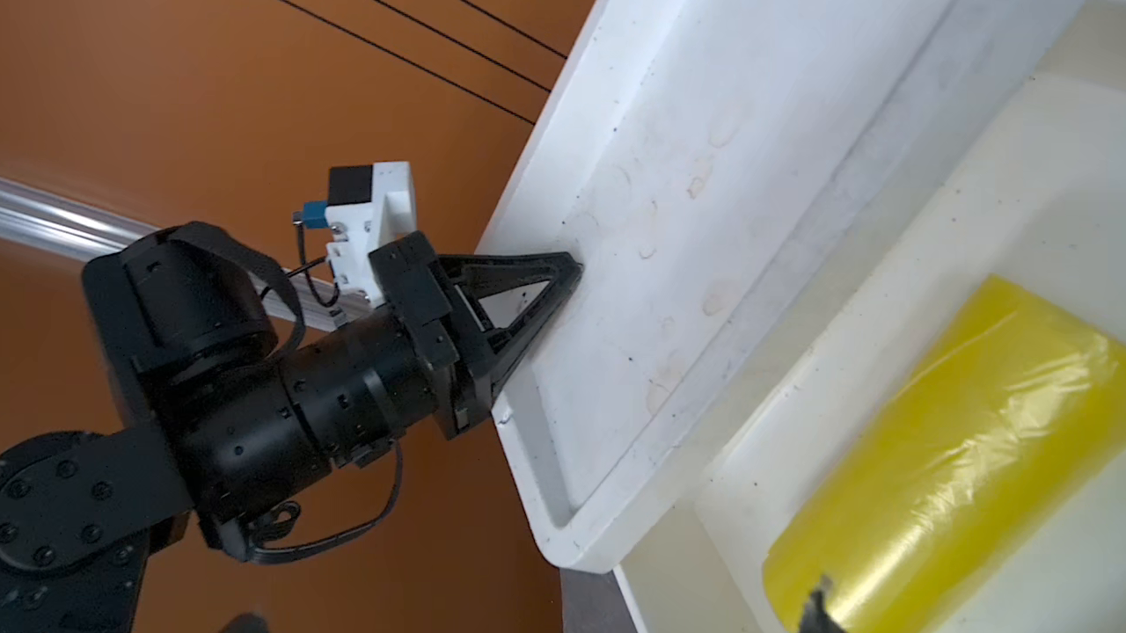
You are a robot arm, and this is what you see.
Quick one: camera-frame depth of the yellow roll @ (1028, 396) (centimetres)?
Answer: The camera is 16.8 centimetres from the yellow roll @ (1028, 396).
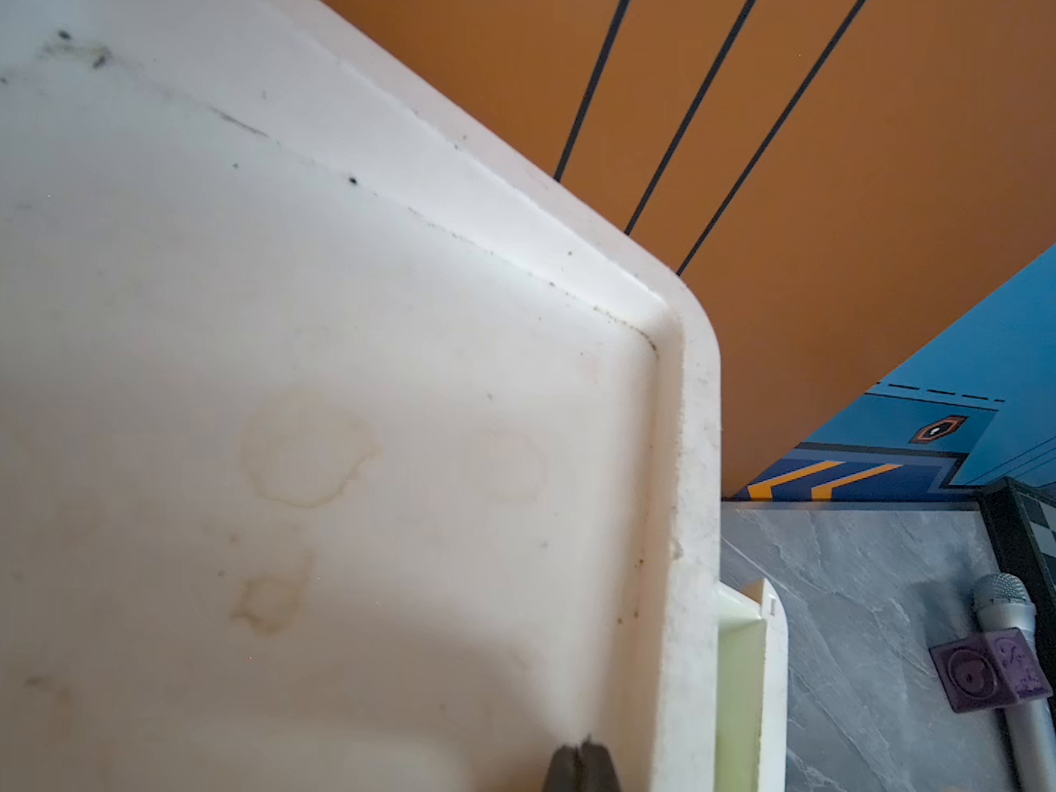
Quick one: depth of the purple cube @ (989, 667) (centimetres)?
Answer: The camera is 46.6 centimetres from the purple cube @ (989, 667).
